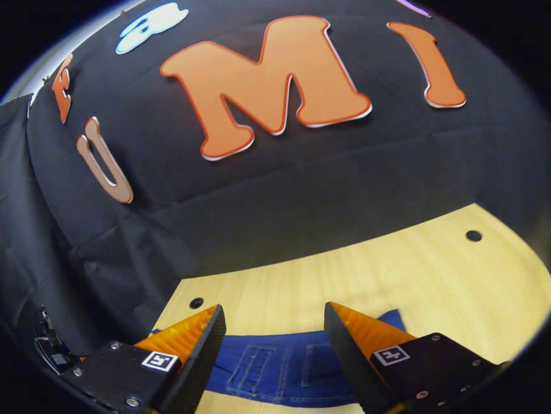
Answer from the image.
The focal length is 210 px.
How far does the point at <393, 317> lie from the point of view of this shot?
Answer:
The point at <393, 317> sits 11.5in from the camera.
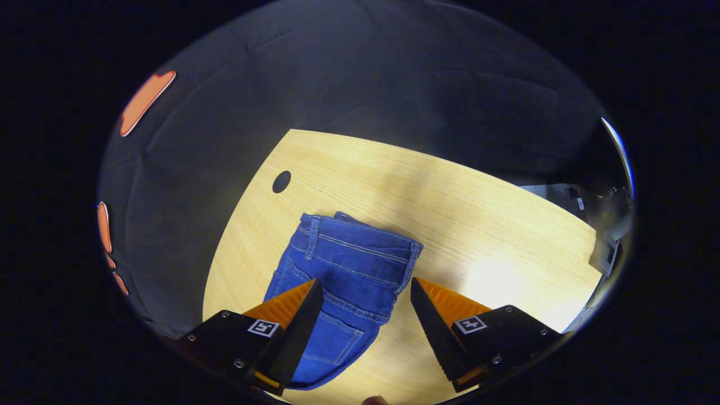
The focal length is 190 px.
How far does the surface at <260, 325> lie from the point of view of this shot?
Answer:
The surface at <260, 325> sits 2.4in from the camera.
